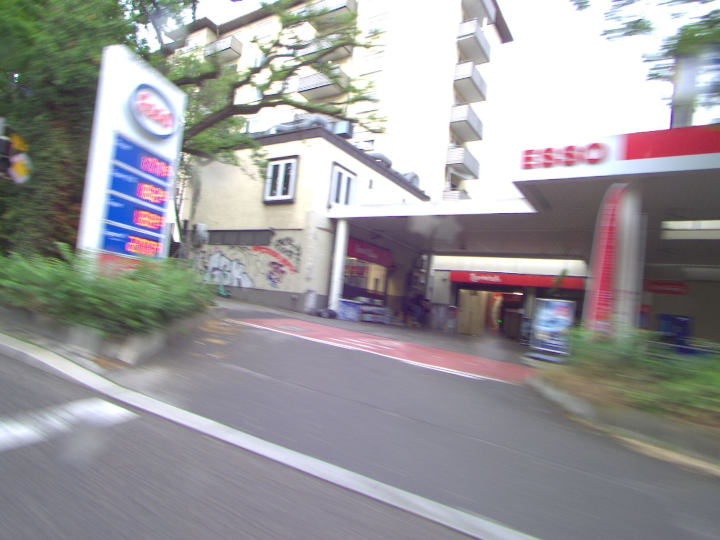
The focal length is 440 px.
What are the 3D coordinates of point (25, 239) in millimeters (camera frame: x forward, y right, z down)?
(7662, -5921, -519)

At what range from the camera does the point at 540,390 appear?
24.1ft

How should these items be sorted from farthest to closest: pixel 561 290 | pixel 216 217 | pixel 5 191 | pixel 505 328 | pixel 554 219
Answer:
1. pixel 505 328
2. pixel 561 290
3. pixel 216 217
4. pixel 554 219
5. pixel 5 191

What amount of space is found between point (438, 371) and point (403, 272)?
17395mm

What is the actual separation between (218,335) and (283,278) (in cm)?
978

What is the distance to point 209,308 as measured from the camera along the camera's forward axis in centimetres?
1105

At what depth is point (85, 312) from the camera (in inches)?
234

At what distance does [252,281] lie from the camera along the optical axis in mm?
19833

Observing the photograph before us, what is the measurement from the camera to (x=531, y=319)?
24.9 meters

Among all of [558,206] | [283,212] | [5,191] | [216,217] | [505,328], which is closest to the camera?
[5,191]

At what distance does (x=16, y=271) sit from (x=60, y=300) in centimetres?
152

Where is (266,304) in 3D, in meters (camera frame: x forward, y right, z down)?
(19.09, -4.06, 1.44)

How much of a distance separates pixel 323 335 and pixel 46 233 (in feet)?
21.0

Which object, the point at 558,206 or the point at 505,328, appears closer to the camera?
the point at 558,206

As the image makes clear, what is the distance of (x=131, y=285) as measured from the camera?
245 inches

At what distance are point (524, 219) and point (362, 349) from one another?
9.72 meters

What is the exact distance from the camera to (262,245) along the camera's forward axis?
1974cm

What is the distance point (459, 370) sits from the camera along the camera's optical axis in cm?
892

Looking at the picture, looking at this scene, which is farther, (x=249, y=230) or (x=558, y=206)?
(x=249, y=230)

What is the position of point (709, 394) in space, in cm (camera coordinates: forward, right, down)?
(534, 410, 141)

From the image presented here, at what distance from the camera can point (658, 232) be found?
1665 cm

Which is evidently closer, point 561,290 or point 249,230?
point 249,230

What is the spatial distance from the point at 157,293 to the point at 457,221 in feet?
46.1
